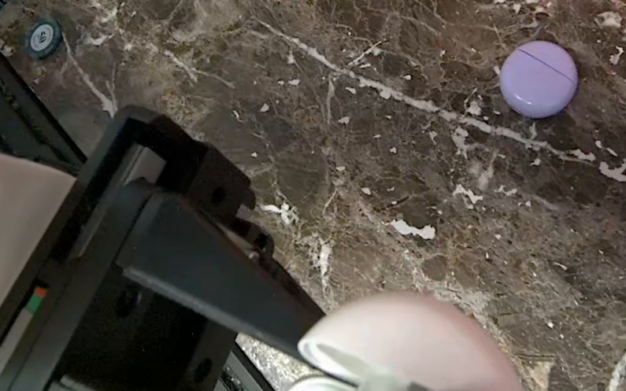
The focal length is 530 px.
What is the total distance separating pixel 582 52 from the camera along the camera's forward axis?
343mm

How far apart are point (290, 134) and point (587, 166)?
0.703ft

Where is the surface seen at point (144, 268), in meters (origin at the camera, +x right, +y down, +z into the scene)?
(-0.040, 0.016, 0.137)

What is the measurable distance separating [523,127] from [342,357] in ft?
0.95

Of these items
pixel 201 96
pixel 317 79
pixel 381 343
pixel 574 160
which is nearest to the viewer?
pixel 381 343

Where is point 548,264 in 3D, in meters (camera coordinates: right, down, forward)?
(0.150, 0.040, 0.331)

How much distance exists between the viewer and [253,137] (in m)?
0.43

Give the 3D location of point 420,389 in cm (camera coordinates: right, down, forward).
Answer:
(2.1, 3.3, 10.2)

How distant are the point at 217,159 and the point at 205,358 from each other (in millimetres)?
60

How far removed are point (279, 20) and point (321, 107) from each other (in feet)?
0.29

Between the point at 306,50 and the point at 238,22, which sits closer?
the point at 306,50

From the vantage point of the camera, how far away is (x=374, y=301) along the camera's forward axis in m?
0.11

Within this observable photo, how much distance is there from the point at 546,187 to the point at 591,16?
120 mm

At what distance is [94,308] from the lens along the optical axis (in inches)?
5.44

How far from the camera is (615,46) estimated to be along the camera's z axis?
33.5 cm

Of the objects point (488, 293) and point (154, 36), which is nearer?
point (488, 293)

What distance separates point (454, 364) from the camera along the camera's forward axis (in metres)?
0.10

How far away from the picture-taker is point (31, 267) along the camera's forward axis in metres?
0.15

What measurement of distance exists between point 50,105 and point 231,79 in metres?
0.19

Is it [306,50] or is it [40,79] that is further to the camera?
[40,79]

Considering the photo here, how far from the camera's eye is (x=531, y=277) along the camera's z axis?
0.33 metres

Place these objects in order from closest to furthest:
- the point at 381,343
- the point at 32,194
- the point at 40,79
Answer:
the point at 381,343 < the point at 32,194 < the point at 40,79

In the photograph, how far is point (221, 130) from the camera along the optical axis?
1.438 feet
